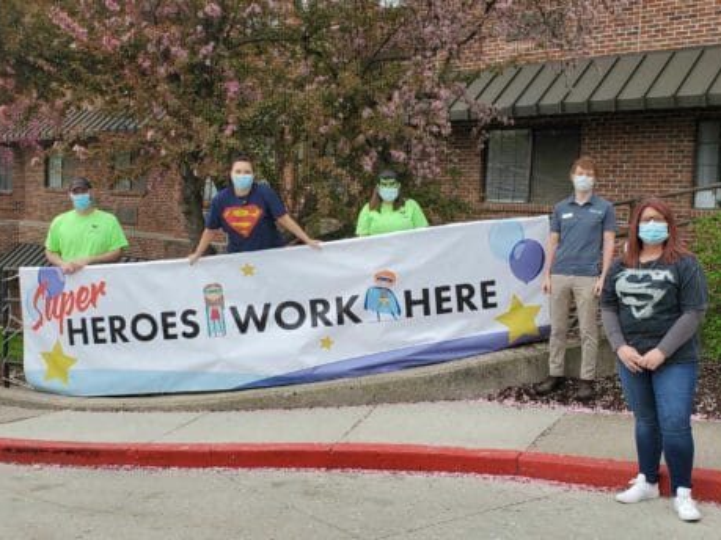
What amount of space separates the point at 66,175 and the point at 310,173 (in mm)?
15737

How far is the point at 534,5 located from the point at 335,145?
99.9 inches

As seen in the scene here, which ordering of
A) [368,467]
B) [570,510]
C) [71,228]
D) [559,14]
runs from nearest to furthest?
[570,510], [368,467], [71,228], [559,14]

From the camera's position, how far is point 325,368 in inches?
277

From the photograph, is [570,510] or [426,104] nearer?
[570,510]

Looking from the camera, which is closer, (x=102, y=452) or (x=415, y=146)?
(x=102, y=452)

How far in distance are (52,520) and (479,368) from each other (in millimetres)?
3335

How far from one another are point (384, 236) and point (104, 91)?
3981 mm

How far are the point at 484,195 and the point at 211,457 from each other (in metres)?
9.58

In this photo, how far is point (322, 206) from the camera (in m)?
8.24

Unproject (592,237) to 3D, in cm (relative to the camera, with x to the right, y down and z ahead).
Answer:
(167, -23, 611)

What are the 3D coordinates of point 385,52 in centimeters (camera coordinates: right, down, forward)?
(26, -225, 885)

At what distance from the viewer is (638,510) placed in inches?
177

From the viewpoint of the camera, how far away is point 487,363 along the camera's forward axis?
265 inches

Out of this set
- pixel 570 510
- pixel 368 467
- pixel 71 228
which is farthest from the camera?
pixel 71 228

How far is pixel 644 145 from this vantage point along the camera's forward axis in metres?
12.4

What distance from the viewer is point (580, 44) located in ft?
30.3

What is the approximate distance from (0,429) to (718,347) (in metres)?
5.63

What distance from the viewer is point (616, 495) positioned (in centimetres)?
476

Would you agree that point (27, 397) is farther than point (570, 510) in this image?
Yes

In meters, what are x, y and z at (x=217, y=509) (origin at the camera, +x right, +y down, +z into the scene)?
(-0.80, 1.35, 4.86)

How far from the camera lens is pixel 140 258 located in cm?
2007

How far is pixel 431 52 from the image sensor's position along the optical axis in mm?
8734
